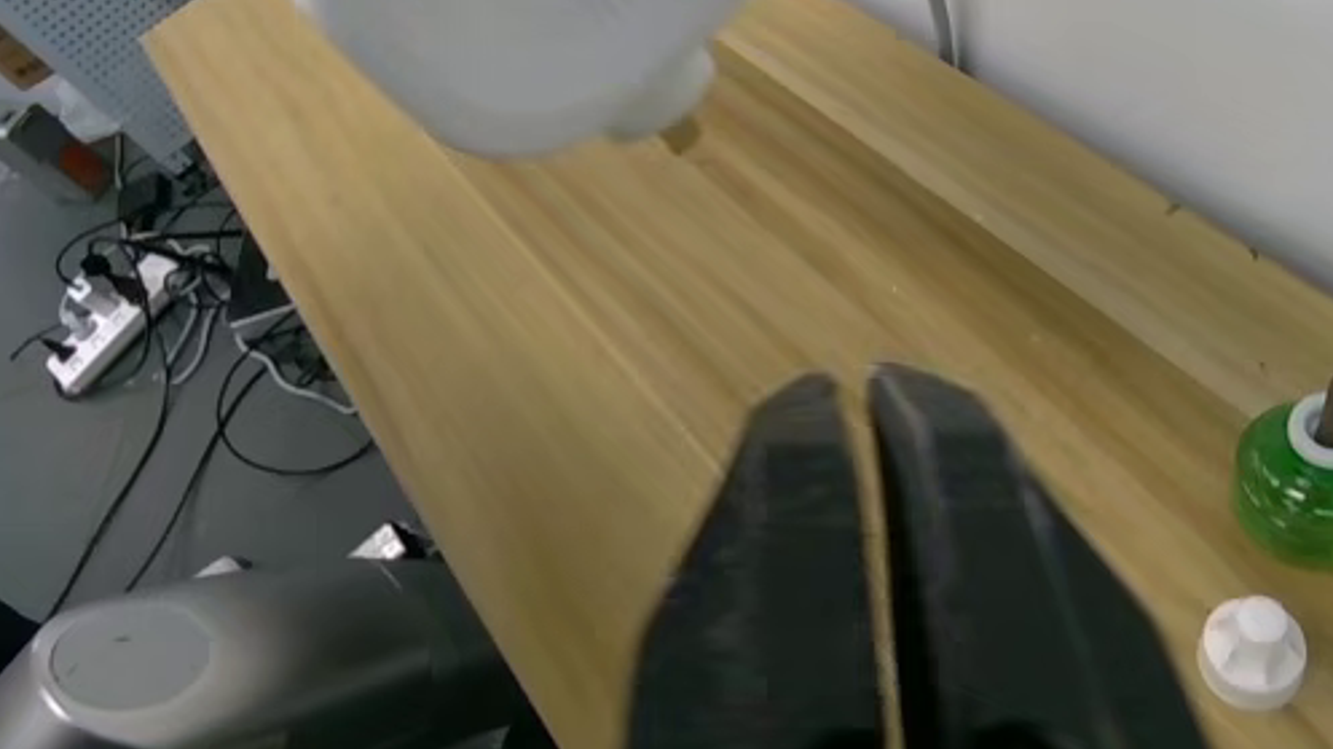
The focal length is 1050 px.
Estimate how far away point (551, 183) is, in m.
0.471
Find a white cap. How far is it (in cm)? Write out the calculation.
Position in the image: (1251, 653)
Edge pixels: (1253, 597), (1253, 710)
Size in the image = 710 − 597 = 113 px
True size ≈ 3.1 cm
Distance from the camera = focal length × true size / size in the image = 1050 × 3.1 / 113 = 28.8 cm
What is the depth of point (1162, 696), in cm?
6.4
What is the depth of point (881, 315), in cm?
38.9
